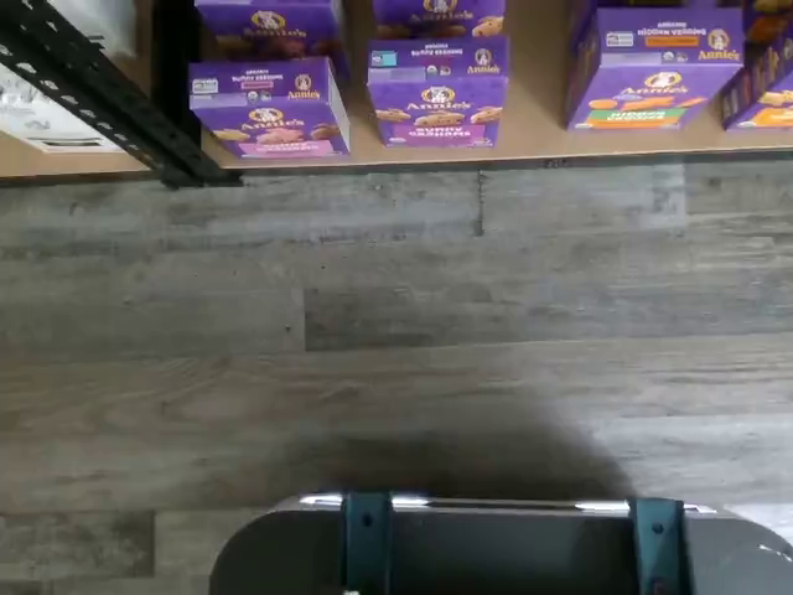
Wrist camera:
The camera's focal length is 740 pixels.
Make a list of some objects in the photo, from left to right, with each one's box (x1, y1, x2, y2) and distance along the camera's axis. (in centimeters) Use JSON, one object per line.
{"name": "white plastic package", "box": [0, 64, 123, 154], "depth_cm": 82.2}
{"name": "purple snack box", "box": [190, 58, 349, 159], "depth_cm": 75.5}
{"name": "purple snack box", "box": [196, 0, 349, 78], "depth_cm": 79.7}
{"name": "purple snack box", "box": [368, 37, 509, 148], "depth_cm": 75.4}
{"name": "purple snack box", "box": [567, 7, 745, 130], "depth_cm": 73.3}
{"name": "purple snack box", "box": [722, 26, 793, 130], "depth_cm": 81.2}

